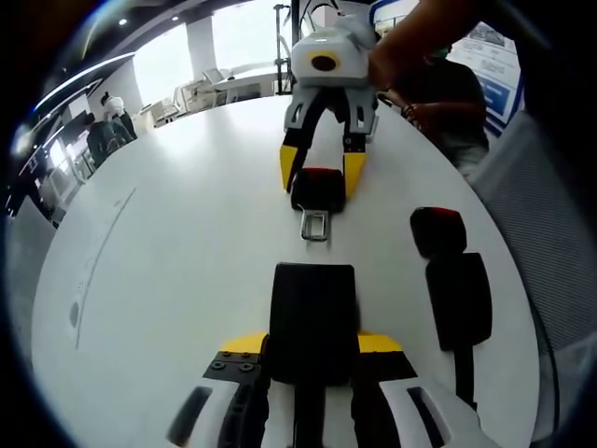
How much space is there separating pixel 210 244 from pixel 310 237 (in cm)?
9.8

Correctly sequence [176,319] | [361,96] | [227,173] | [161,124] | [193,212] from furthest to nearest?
[161,124] → [227,173] → [193,212] → [361,96] → [176,319]

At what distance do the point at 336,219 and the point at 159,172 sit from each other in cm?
33.0

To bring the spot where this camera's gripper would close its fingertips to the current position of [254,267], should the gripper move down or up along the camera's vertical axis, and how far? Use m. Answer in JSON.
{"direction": "up", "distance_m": 0.034}

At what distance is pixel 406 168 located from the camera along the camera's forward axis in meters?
0.25

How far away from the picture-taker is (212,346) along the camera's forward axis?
0.399ft

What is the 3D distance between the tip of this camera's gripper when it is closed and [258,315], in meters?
0.05

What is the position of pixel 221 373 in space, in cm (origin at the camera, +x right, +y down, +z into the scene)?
(-3.5, 5.5, 6.1)

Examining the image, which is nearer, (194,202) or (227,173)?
(194,202)

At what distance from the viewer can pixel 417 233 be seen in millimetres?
163

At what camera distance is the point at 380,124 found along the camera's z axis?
34.5 centimetres

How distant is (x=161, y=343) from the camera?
11.8cm

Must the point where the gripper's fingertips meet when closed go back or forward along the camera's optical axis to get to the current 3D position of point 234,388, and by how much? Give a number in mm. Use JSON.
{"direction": "back", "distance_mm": 63}

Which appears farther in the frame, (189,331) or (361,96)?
(361,96)

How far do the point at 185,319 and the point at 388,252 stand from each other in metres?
0.19

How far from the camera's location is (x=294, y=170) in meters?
0.20

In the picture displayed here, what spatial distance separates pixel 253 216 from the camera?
197 millimetres

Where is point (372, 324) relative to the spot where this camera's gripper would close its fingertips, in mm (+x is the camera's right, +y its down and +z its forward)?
(45, 6, 16)

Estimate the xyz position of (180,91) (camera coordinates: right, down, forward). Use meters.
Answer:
(-2.379, -2.769, 2.333)

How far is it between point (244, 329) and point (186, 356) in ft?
0.19

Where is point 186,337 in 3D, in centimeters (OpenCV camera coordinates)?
(-9.9, 8.1, 12.4)

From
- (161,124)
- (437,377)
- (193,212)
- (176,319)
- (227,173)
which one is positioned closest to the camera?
(437,377)

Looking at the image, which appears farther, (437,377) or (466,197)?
(466,197)

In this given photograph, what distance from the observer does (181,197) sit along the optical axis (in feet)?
0.73

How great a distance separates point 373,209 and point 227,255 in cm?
15.3

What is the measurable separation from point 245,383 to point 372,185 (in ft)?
0.75

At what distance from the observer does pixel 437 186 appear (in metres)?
0.23
